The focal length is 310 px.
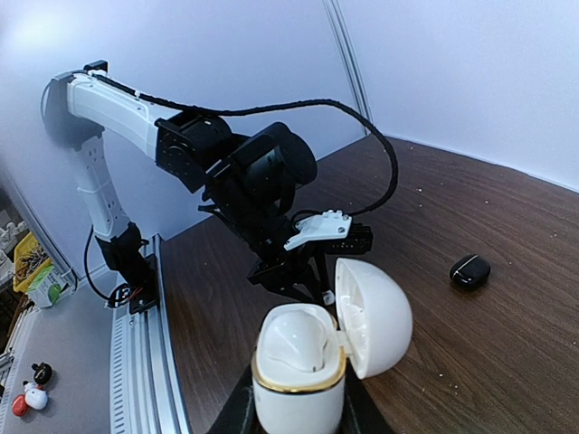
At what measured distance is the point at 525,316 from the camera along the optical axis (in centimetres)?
27.3

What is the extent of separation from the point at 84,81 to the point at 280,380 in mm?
421

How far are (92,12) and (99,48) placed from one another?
10.1 cm

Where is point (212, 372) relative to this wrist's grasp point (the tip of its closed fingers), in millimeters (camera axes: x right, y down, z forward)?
(-111, 155, 271)

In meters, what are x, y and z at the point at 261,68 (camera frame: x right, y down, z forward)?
(-0.086, -0.396, 0.761)

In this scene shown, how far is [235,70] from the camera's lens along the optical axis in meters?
0.734

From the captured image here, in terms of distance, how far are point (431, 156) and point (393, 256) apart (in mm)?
345

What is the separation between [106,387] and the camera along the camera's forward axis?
0.374 metres

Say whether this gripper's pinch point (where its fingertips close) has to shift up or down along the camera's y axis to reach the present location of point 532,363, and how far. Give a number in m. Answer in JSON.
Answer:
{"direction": "down", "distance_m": 0.100}

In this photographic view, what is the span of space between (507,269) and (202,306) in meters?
0.470

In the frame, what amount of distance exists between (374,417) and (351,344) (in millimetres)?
22

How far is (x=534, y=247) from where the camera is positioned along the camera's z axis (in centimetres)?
34.4

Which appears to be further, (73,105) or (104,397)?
(104,397)

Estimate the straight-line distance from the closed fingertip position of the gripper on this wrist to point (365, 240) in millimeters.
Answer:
241

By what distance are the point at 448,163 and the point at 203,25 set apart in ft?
2.231

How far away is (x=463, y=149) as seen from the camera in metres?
0.646

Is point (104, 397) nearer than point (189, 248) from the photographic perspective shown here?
Yes

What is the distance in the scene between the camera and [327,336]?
71 mm

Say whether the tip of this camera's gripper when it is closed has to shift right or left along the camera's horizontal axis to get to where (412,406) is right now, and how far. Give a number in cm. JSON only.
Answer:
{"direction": "right", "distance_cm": 11.7}

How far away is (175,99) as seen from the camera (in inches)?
27.37

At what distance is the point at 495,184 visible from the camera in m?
0.494

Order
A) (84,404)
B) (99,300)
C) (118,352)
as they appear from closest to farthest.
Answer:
1. (84,404)
2. (118,352)
3. (99,300)

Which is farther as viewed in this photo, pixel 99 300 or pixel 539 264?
pixel 99 300

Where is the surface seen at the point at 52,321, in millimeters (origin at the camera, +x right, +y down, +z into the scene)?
(-626, 275, 589)

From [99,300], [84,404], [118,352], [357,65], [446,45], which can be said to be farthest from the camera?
[357,65]

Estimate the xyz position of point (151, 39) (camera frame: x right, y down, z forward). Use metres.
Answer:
(-0.349, -0.431, 0.612)

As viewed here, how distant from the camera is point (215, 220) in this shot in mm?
751
